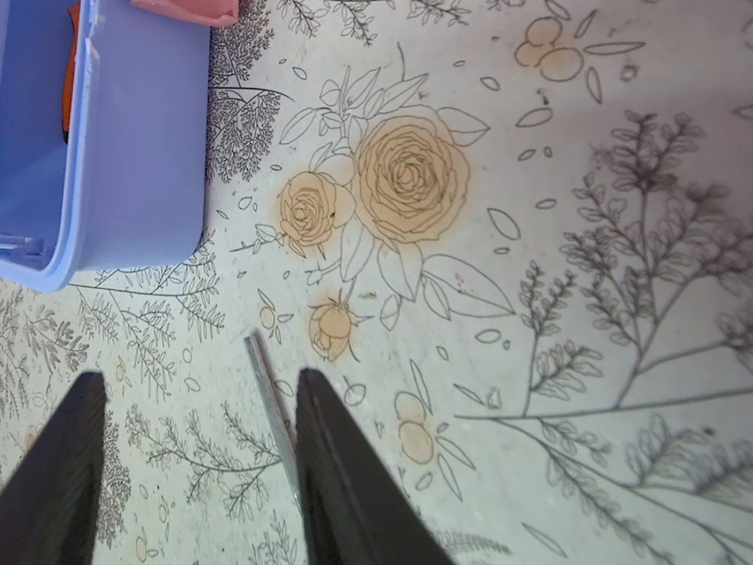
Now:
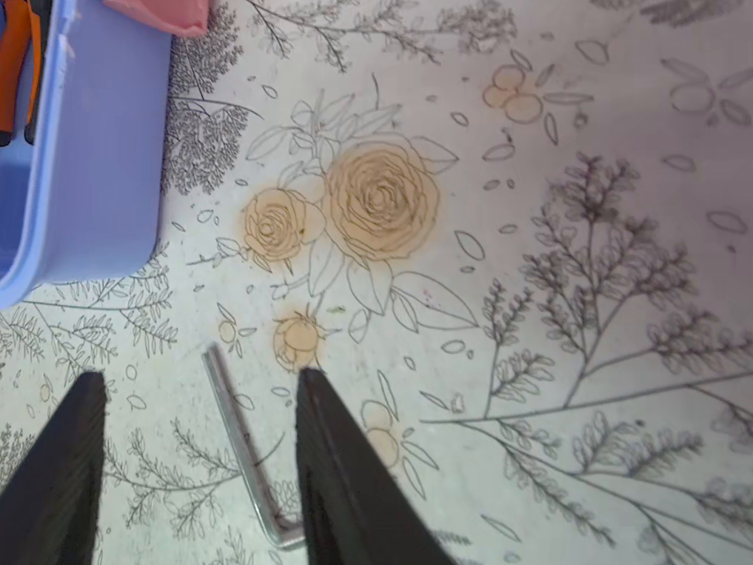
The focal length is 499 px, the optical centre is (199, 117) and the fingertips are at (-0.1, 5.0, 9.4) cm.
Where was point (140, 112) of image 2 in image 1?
[179, 105]
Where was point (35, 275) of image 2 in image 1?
[73, 262]
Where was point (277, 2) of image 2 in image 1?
out of view
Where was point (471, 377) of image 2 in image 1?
[508, 370]
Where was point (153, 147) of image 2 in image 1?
[196, 138]
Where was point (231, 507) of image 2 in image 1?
[275, 491]
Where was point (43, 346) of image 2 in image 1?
[117, 329]
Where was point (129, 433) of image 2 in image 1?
[187, 414]
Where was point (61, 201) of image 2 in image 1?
[96, 194]
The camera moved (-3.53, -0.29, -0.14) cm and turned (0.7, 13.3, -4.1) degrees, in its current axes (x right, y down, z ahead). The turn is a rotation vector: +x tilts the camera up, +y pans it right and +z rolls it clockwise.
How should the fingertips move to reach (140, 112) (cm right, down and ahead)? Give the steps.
Same point in image 1: (179, 105)
Lens distortion: small
With the camera's turn undone = (179, 105) rotated by (-0.7, -13.3, 4.1) degrees = (61, 105)
Disparity in x = 61 - 140 = -79 px
Pixels from centre = 61 - 199 = -138 px
Depth = (focal length * move right - pixels from centre * move ahead) / disparity = (499 * (-3.53) - (-138) * (-0.14)) / (-79) = (-1761.47 - 19.32) / (-79) = -1780.79 / (-79) = 22.5 cm
Right of the camera = (x - centre x) * depth / focal length = (140 - 199) * 22.5 / 499 = -2.7 cm
Down from the camera = (y - centre y) * depth / focal length = (112 - 117) * 22.5 / 499 = -0.2 cm
From the fingertips = (right, down, depth) - fingertips = (-2.7, -0.2, 22.5) - (-0.1, 5.0, 9.4) = (-2.6, -5.2, 13.1) cm
Is that point where the fingertips would close? no
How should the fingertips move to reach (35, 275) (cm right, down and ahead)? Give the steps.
Same point in image 1: (73, 262)
Lens distortion: small
With the camera's turn undone = (73, 262) rotated by (-0.7, -13.3, 4.1) degrees = (-73, 268)
Disparity in x = -73 - 35 = -108 px
Pixels from centre = -73 - 199 = -272 px
Depth = (focal length * move right - pixels from centre * move ahead) / disparity = (499 * (-3.53) - (-272) * (-0.14)) / (-108) = (-1761.47 - 38.08) / (-108) = -1799.55 / (-108) = 16.7 cm
Right of the camera: about -5.5 cm
Down from the camera: about 4.9 cm
From the fingertips = (right, down, depth) - fingertips = (-5.5, 4.9, 16.7) - (-0.1, 5.0, 9.4) = (-5.4, -0.1, 7.3) cm
Is that point where the fingertips would close? no
